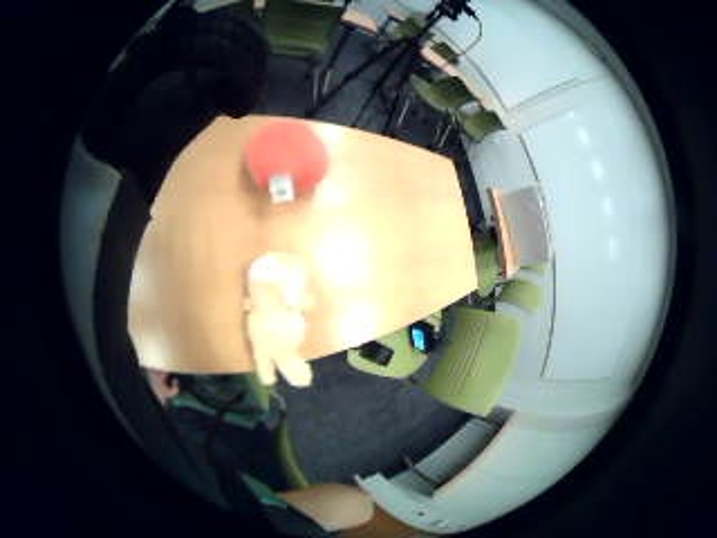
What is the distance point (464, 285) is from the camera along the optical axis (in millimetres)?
481

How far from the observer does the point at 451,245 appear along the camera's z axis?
1.511 ft

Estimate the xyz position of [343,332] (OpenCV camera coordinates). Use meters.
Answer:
(-0.036, 0.132, 0.284)

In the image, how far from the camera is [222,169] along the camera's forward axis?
19.7 centimetres

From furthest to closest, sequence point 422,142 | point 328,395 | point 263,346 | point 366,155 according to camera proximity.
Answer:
1. point 422,142
2. point 328,395
3. point 366,155
4. point 263,346

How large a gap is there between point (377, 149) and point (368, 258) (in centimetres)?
26.8

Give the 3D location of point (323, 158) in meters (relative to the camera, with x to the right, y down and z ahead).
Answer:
(-0.068, -0.170, 0.253)

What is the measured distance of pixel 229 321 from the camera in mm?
193

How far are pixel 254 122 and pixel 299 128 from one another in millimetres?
101

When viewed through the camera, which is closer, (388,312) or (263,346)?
(263,346)

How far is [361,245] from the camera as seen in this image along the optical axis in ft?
1.042

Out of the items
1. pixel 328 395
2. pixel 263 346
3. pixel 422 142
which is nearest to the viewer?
pixel 263 346

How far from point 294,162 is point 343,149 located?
125 millimetres

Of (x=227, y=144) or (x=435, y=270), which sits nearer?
(x=227, y=144)

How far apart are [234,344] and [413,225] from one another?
0.419 metres

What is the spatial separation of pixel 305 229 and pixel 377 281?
0.538 ft

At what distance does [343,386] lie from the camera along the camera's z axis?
3.496 feet

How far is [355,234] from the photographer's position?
1.024 feet

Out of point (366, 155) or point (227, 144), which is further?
point (366, 155)

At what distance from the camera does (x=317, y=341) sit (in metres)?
0.259

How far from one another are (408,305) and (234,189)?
400 mm

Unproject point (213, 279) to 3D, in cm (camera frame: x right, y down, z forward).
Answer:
(-21.5, 2.9, 18.9)

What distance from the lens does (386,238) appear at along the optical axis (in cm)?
34.6
